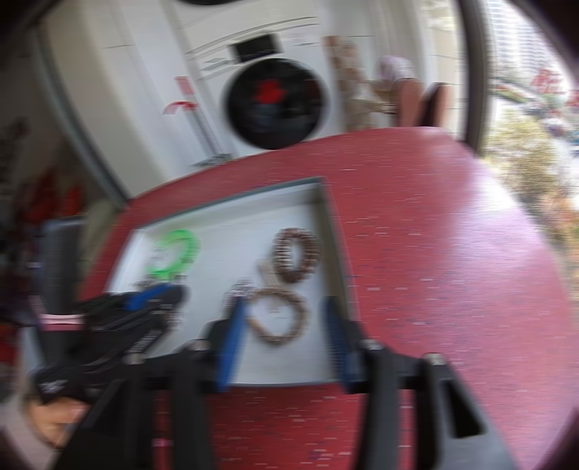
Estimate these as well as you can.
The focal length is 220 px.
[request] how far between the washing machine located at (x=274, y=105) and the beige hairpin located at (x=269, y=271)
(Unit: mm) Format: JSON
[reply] {"answer_mm": 1000}
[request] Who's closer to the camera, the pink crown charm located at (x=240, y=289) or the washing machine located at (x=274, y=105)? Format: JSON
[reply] {"answer": "pink crown charm"}
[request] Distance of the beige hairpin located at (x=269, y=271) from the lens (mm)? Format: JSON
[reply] {"answer_mm": 213}
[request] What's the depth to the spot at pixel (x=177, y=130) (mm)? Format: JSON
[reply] {"answer_mm": 988}
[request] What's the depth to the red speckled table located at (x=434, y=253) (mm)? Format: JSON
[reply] {"answer_mm": 184}
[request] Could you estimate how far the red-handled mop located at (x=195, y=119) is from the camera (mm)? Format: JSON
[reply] {"answer_mm": 773}
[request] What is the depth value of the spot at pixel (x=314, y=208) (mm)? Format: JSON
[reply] {"answer_mm": 263}
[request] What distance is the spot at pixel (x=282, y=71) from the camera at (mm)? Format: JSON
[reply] {"answer_mm": 784}
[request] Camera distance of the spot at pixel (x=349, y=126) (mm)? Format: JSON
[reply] {"answer_mm": 1079}
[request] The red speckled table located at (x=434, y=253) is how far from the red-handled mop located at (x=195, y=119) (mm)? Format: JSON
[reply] {"answer_mm": 953}
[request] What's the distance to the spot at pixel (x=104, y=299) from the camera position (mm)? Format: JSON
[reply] {"answer_mm": 169}
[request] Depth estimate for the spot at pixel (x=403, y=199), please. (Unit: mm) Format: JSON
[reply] {"answer_mm": 240}
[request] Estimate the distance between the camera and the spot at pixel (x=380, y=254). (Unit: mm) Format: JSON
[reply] {"answer_mm": 203}
